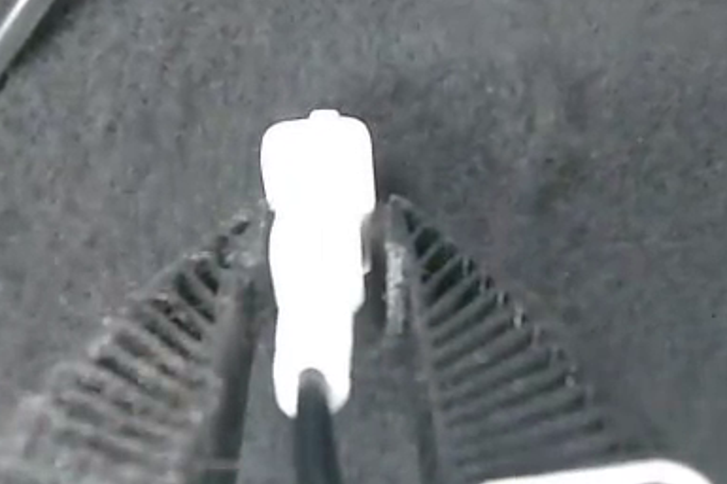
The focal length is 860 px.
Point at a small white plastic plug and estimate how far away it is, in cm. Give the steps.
Pixel: (318, 231)
Edge pixels: (314, 112), (331, 407)
Span in the image = sqrt((331 - 314)^2 + (407 - 112)^2) = 295 px
True span ≈ 4.1 cm
Distance from the camera = focal length * true span / span in the image = 860 * 4.1 / 295 = 12.0 cm
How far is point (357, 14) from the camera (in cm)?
12.6
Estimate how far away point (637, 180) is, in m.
0.13
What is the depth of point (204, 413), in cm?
8.8
